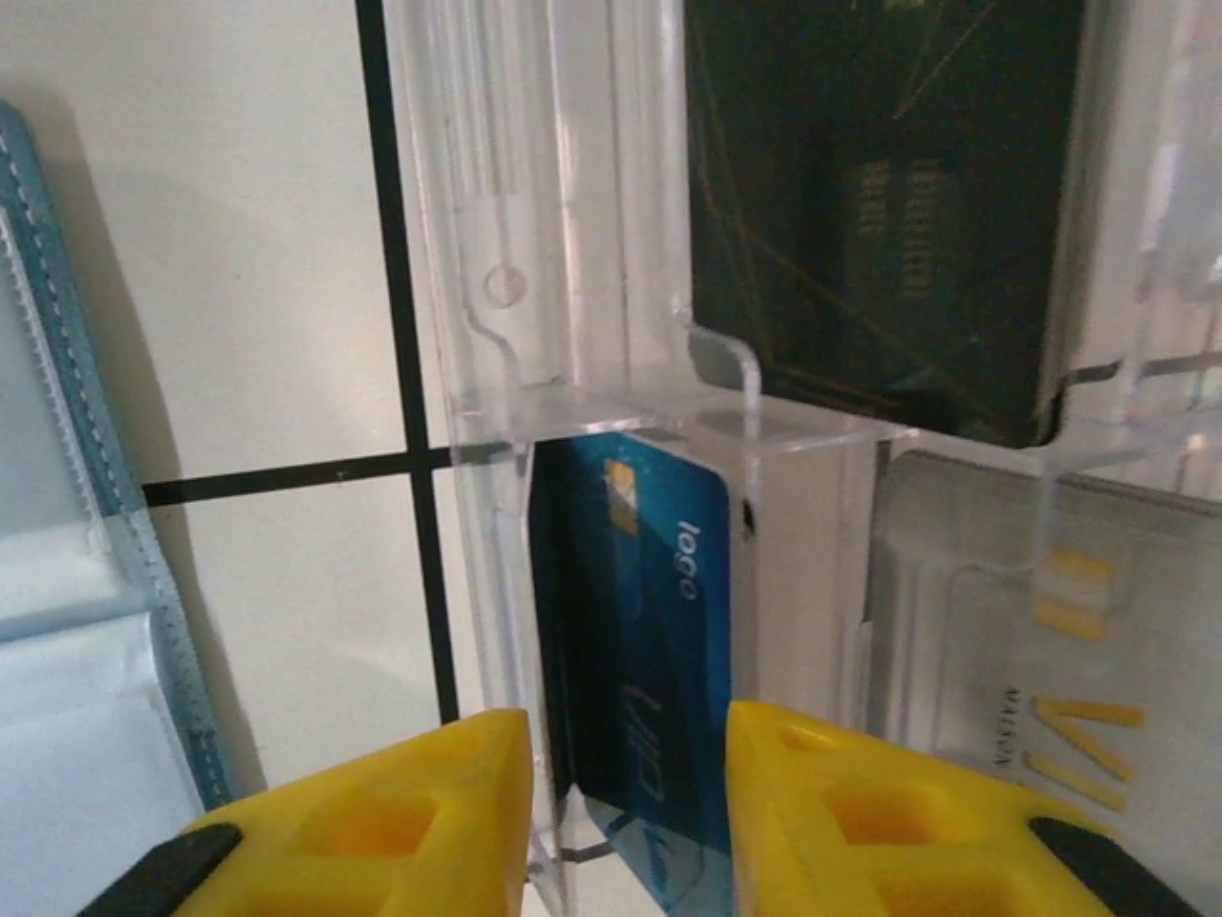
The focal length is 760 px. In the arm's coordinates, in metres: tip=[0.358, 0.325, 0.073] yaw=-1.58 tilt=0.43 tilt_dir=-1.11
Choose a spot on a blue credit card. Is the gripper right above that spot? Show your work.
Blue credit card: at (634, 631)
Spot straight below the gripper: (517, 583)
Error right in the picture ≈ 0.011 m
Error up in the picture ≈ 0.002 m
Picture right, in the arm's axes = (cos(yaw), sin(yaw)) = (cos(-1.58), sin(-1.58)) = (-0.009, -1.000)
Picture up, in the arm's axes = (-sin(yaw), cos(yaw)) = (1.000, -0.009)
Move = error right * picture right + error up * picture up = 0.011 * (-0.009, -1.000) + 0.002 * (1.000, -0.009) = (0.002, -0.011) m
New position = tip + move = (0.358, 0.325) + (0.002, -0.011) = (0.360, 0.314) m
Length of the move = sqrt(0.002^2 + (-0.011)^2) = 0.011 m
Lined up (within 0.02 m)? 0.011 < 0.02, so yes
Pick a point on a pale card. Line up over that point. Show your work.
Pale card: at (1070, 726)
Spot straight below the gripper: (517, 583)
Error right in the picture ≈ 0.054 m
Error up in the picture ≈ -0.001 m
Picture right, in the arm's axes = (cos(yaw), sin(yaw)) = (cos(-1.58), sin(-1.58)) = (-0.009, -1.000)
Picture up, in the arm's axes = (-sin(yaw), cos(yaw)) = (1.000, -0.009)
Move = error right * picture right + error up * picture up = 0.054 * (-0.009, -1.000) + (-0.001) * (1.000, -0.009) = (-0.001, -0.054) m
New position = tip + move = (0.358, 0.325) + (-0.001, -0.054) = (0.357, 0.271) m
Length of the move = sqrt((-0.001)^2 + (-0.054)^2) = 0.054 m
Lined up to begin with (within 0.02 m)? 0.054 >= 0.02, so no
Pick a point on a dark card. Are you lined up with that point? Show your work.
Dark card: at (881, 191)
Spot straight below the gripper: (517, 583)
Error right in the picture ≈ 0.029 m
Error up in the picture ≈ 0.064 m
Picture right, in the arm's axes = (cos(yaw), sin(yaw)) = (cos(-1.58), sin(-1.58)) = (-0.009, -1.000)
Picture up, in the arm's axes = (-sin(yaw), cos(yaw)) = (1.000, -0.009)
Move = error right * picture right + error up * picture up = 0.029 * (-0.009, -1.000) + 0.064 * (1.000, -0.009) = (0.064, -0.030) m
New position = tip + move = (0.358, 0.325) + (0.064, -0.030) = (0.422, 0.295) m
Length of the move = sqrt(0.064^2 + (-0.030)^2) = 0.071 m
Lined up (within 0.02 m)? 0.071 >= 0.02, so no
